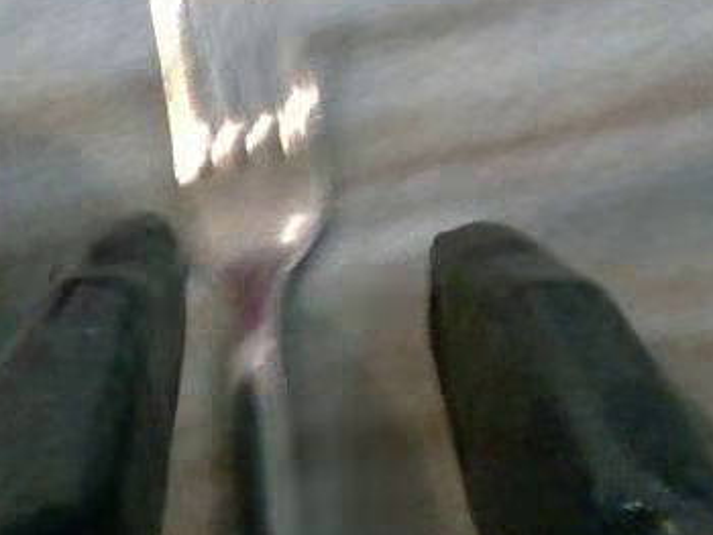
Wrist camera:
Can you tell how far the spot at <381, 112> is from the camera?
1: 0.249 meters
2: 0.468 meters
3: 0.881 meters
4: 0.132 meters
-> 4: 0.132 meters
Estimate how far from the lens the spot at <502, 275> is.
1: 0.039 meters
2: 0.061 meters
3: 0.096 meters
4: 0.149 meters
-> 3: 0.096 meters
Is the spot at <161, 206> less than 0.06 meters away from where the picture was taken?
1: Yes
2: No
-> 2: No
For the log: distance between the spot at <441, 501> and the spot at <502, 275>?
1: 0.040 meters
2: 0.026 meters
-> 2: 0.026 meters
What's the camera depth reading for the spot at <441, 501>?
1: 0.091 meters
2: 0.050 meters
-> 1: 0.091 meters
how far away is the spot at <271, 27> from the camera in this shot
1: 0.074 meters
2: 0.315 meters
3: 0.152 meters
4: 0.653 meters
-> 3: 0.152 meters
